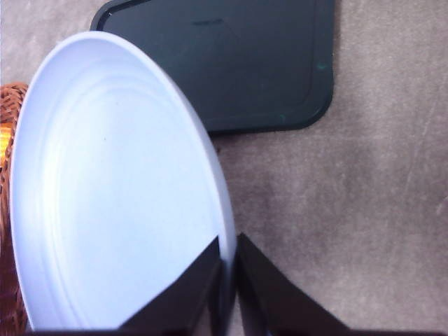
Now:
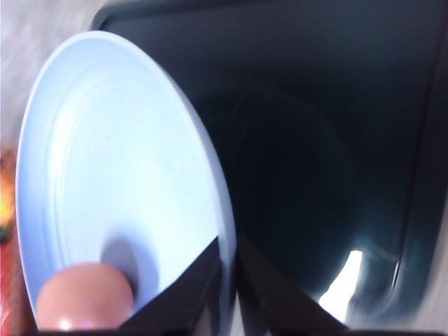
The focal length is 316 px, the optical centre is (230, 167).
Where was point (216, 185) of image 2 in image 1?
moved
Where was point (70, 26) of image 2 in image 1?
[83, 19]
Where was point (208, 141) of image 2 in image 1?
moved
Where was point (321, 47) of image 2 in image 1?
out of view
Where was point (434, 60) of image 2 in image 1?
out of view
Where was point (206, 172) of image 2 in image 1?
moved
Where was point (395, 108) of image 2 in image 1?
out of view
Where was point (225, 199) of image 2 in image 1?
moved
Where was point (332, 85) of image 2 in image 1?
out of view
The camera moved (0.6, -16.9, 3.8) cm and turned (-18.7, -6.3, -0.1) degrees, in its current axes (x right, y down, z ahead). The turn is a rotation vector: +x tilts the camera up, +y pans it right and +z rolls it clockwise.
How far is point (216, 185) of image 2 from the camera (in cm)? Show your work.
Match in image 1: it moved, so can't triangulate
Estimated depth ≈ 9.5 cm
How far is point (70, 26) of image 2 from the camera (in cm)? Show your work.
Match in image 1: (83, 19)
Lens distortion: small
Corrected for the turn = (83, 19) rotated by (18.7, 6.3, 0.1) degrees = (94, -123)
Disparity in y = -123 − 26 = -149 px
Pixels from centre = -123 − 167 = -290 px
Depth = (focal length × move down − pixels from centre × move ahead) / disparity = (316 × (-16.9) − (-290) × 3.8) / (-149) = (-5340.4 − (-1102)) / (-149) = -4238.4 / (-149) = 28.4 cm
